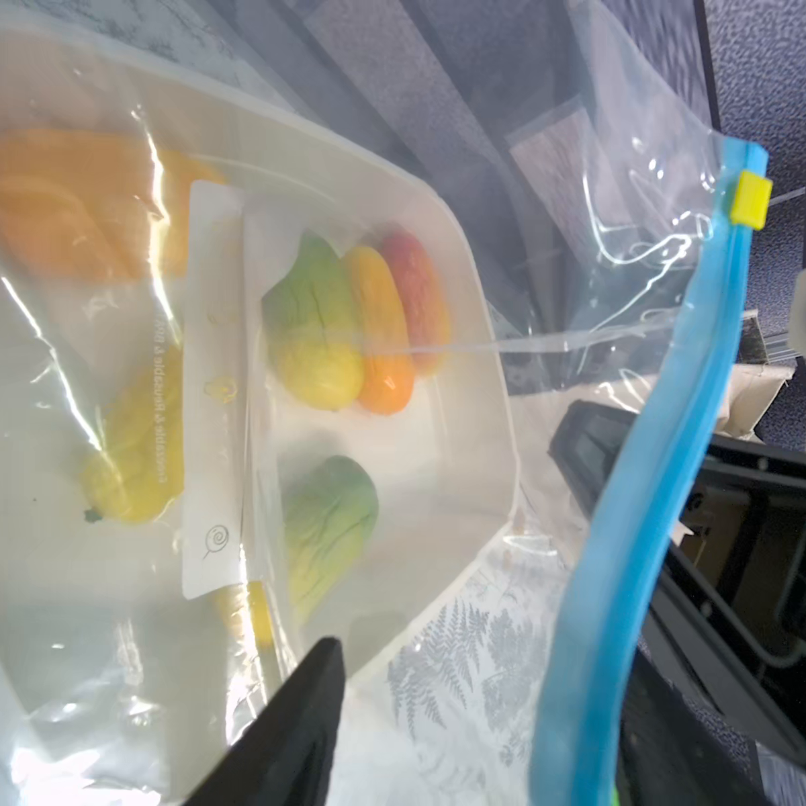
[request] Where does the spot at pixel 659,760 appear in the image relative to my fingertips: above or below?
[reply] below
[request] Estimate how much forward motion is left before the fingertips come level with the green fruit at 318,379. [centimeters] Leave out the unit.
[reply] 20.8
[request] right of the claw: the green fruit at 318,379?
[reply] no
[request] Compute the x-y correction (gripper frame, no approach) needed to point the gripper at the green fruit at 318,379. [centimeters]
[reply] left: 9.6; down: 3.4
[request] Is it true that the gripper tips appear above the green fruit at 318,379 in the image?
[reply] no
